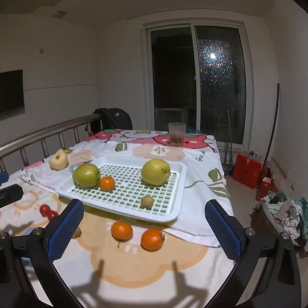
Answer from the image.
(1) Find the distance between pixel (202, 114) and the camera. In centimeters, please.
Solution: 200.6 cm
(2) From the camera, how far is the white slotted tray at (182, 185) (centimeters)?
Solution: 33.8 cm
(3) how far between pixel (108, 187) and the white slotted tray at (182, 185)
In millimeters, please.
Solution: 181 mm
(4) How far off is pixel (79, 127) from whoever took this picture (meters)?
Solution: 1.985 m
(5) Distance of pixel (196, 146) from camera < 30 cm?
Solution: No
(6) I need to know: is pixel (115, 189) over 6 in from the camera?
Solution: Yes
